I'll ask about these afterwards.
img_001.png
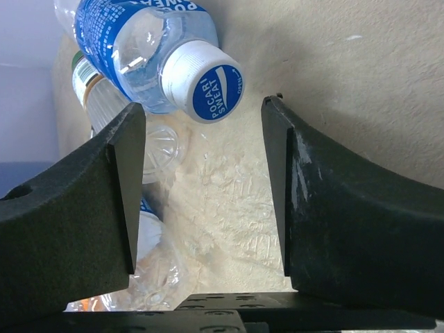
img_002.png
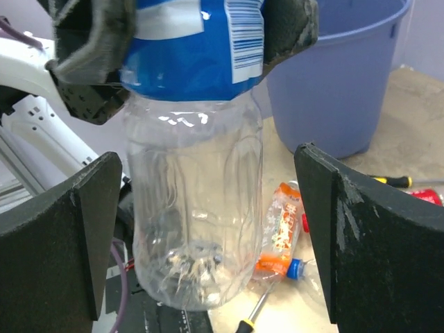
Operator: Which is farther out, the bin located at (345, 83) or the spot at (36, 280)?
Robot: the bin located at (345, 83)
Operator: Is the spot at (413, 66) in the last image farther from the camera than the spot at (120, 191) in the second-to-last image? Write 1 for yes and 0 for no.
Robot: 1
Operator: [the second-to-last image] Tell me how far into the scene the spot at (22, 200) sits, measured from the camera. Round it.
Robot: 6 cm
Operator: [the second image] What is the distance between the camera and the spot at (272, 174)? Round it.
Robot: 63 cm
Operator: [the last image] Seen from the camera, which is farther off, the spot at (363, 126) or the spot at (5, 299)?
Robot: the spot at (363, 126)
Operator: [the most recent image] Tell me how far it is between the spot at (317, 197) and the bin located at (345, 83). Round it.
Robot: 44 cm
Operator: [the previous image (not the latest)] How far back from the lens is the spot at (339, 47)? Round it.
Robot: 14 cm
